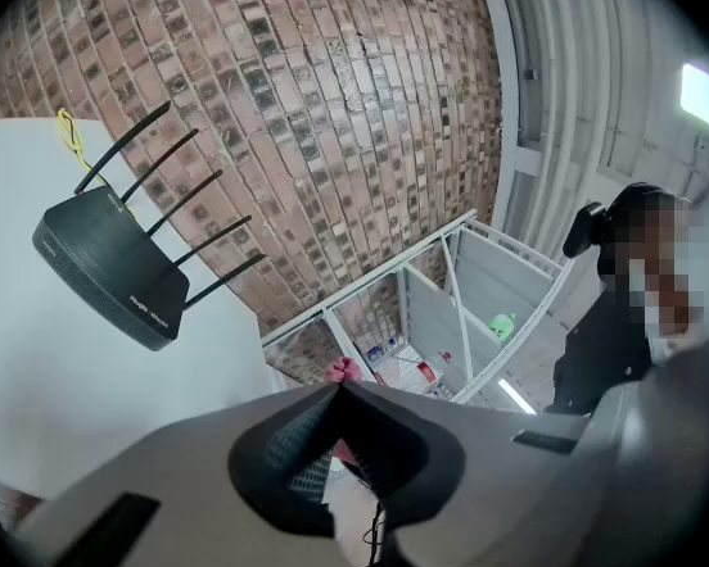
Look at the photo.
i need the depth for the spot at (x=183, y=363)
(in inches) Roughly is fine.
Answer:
It's roughly 10 inches from the lens.
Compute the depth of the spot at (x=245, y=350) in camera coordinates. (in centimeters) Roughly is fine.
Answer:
Maybe 50 centimeters.
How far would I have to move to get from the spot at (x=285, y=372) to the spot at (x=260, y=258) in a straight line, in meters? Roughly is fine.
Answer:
Somewhere around 0.97 meters.
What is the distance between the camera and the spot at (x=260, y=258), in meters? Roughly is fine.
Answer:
0.36 meters from the camera.
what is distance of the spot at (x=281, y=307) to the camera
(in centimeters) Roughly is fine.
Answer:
Looks like 78 centimeters.
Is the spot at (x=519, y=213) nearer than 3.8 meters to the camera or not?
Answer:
Yes.
